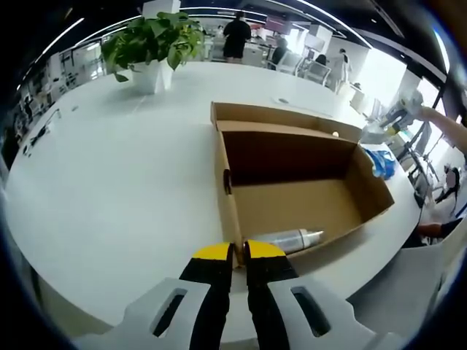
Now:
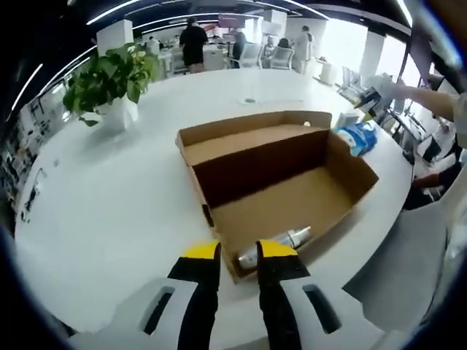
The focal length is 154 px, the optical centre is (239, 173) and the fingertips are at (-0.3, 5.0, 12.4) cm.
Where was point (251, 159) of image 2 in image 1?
[280, 145]
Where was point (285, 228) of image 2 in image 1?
[298, 225]
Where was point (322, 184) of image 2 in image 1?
[338, 195]
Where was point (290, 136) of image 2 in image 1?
[320, 136]
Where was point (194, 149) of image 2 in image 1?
[224, 122]
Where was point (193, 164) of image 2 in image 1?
[223, 130]
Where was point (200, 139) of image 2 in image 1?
[231, 118]
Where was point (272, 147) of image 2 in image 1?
[302, 141]
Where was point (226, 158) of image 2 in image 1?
[257, 135]
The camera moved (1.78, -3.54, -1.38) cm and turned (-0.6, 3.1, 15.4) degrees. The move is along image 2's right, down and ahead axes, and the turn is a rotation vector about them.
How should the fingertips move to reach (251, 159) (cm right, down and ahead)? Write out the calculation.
Same point in image 1: (280, 145)
Lens distortion: small
Without the rotation = (280, 145) rotated by (0.6, -3.1, -15.4) degrees = (262, 135)
Parallax in y = 135 − 159 = -24 px
Pixels from centre = 135 − 173 = -38 px
Depth = (focal length × move down − pixels from centre × move ahead) ÷ parallax = (154 × (-3.54) − (-38) × (-1.38)) ÷ (-24) = (-545.16 − 52.44) ÷ (-24) = -597.6 ÷ (-24) = 24.9 cm
Right of the camera = (x − centre x) × depth ÷ focal length = (251 − 239) × 24.9 ÷ 154 = 1.9 cm
Down from the camera = (y − centre y) × depth ÷ focal length = (159 − 173) × 24.9 ÷ 154 = -2.3 cm
From the fingertips = (right, down, depth) − fingertips = (1.9, -2.3, 24.9) − (-0.3, 5.0, 12.4) = (2.2, -7.3, 12.5) cm
Between the fingers? no
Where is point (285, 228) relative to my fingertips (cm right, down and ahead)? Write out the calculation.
Same point in image 1: (298, 225)
Lens distortion: small
Without the rotation = (298, 225) rotated by (0.6, -3.1, -15.4) degrees = (300, 206)
Parallax in y = 206 − 228 = -22 px
Pixels from centre = 206 − 173 = 33 px
Depth = (focal length × move down − pixels from centre × move ahead) ÷ parallax = (154 × (-3.54) − 33 × (-1.38)) ÷ (-22) = (-545.16 − (-45.54)) ÷ (-22) = -499.62 ÷ (-22) = 22.7 cm
Right of the camera ≈ 7.3 cm
Down from the camera ≈ 8.7 cm
From the fingertips = (right, down, depth) − fingertips = (7.3, 8.7, 22.7) − (-0.3, 5.0, 12.4) = (7.6, 3.7, 10.3) cm
Between the fingers? no
